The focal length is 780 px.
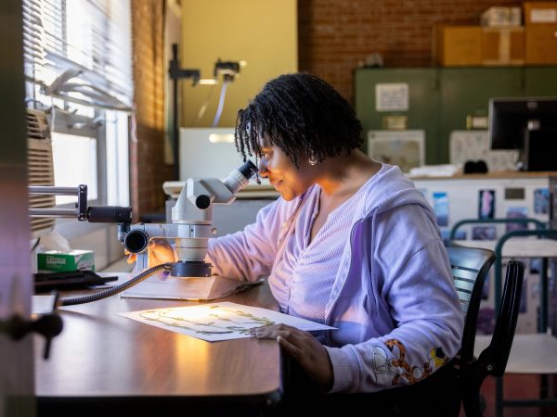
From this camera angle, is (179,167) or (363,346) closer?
(363,346)

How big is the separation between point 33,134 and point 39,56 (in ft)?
1.57

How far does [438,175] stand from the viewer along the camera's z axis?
4705 millimetres

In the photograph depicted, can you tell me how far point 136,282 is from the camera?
1.59 metres

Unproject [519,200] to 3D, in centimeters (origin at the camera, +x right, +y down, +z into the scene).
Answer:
(145, -5, 472)

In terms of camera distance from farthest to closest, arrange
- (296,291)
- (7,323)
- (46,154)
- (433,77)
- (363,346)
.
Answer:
(433,77) > (46,154) > (296,291) > (363,346) > (7,323)

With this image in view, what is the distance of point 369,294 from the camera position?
1425 mm

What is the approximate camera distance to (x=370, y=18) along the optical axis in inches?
304

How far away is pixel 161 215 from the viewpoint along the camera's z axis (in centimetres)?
408

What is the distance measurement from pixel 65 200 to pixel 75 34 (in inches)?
26.5

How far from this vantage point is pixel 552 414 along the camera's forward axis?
322cm

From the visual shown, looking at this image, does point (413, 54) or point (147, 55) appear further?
point (413, 54)

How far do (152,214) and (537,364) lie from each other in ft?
7.13

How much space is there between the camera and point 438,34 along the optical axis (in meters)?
7.54

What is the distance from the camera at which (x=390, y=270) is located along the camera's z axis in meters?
1.39

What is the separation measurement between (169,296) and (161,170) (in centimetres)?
354

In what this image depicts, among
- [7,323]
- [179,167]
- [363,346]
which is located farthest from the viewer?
[179,167]

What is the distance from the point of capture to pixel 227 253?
1908mm

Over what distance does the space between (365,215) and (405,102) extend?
5.91m

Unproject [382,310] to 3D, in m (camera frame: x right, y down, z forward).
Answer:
(0.19, 0.19, 1.43)

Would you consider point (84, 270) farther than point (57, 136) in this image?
No

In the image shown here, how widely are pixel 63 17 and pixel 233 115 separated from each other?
3.50 metres

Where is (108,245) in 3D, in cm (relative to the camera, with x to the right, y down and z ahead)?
(-79, 17, 361)
